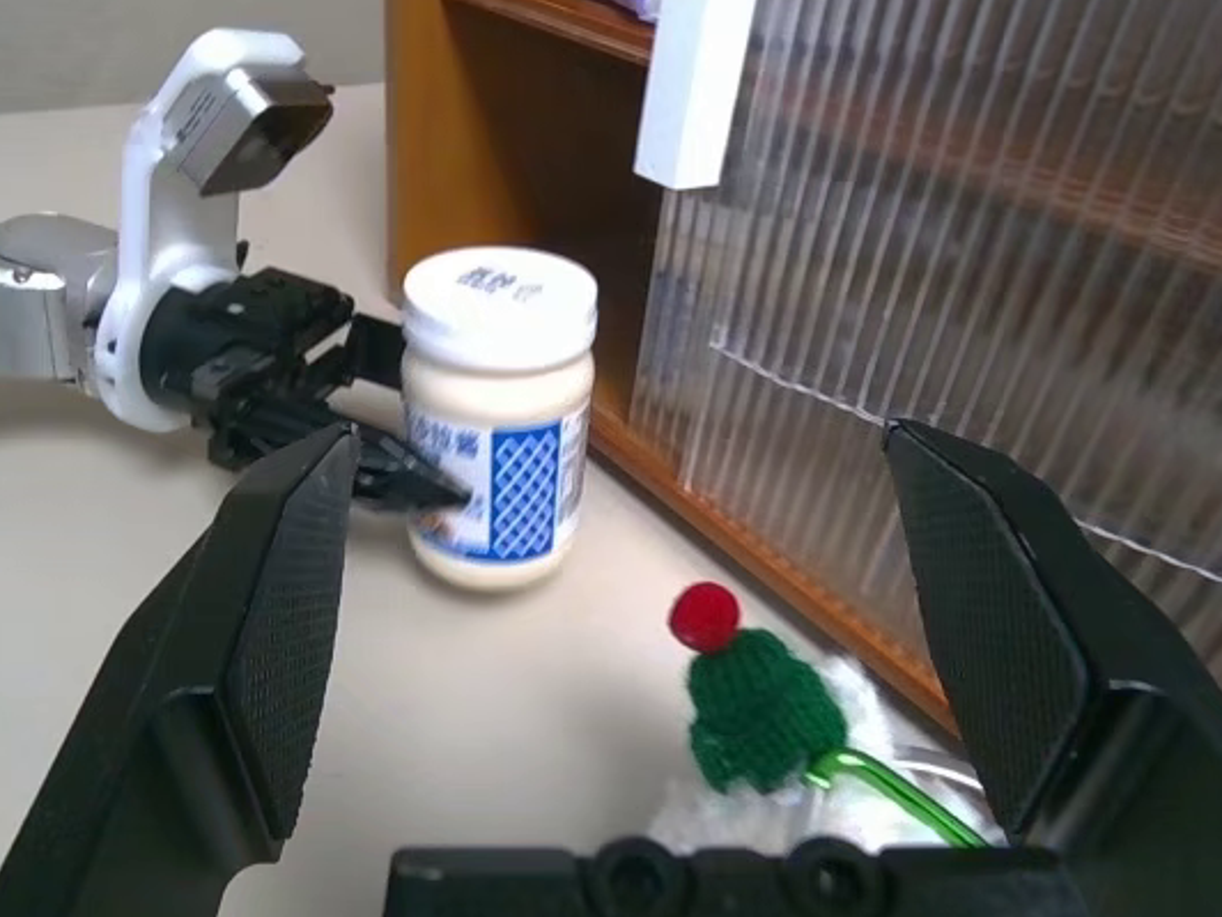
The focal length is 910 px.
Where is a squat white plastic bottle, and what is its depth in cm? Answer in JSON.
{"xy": [499, 320], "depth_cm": 24.6}
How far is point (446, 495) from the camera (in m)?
0.265
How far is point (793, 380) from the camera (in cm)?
27.3
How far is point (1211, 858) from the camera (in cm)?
6.2
